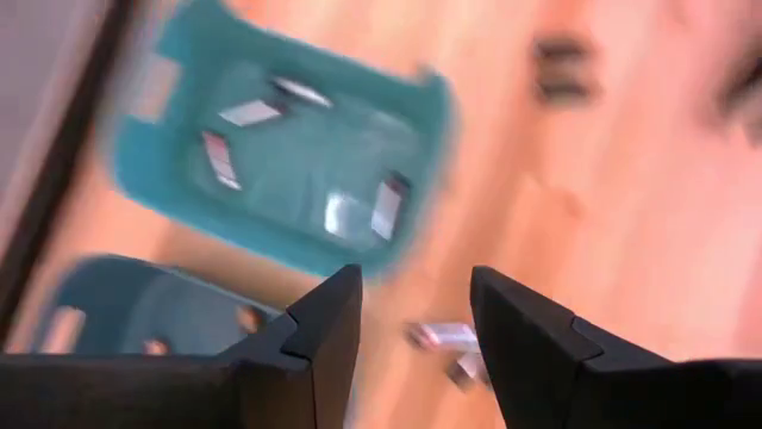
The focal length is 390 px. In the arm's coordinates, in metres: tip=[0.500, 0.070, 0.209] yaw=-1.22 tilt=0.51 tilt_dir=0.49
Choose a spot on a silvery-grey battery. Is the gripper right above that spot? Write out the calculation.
Silvery-grey battery: pixel (218, 153)
Where the gripper would land: (418, 282)
Offset right in the image ≈ -0.156 m
Offset up in the image ≈ 0.102 m
Image right, in the arm's axes = (cos(yaw), sin(yaw)) = (cos(-1.22), sin(-1.22)) = (0.344, -0.939)
Image up, in the arm's axes = (-sin(yaw), cos(yaw)) = (0.939, 0.344)
Move = offset right · image right + offset up · image up = -0.156 · (0.344, -0.939) + 0.102 · (0.939, 0.344) = (0.042, 0.182) m
Target = tip + move = (0.500, 0.070) + (0.042, 0.182) = (0.542, 0.252) m
Distance to move = √(0.042² + 0.182²) = 0.187 m
Lined up (within 0.02 m)? 0.187 ≥ 0.02, so no
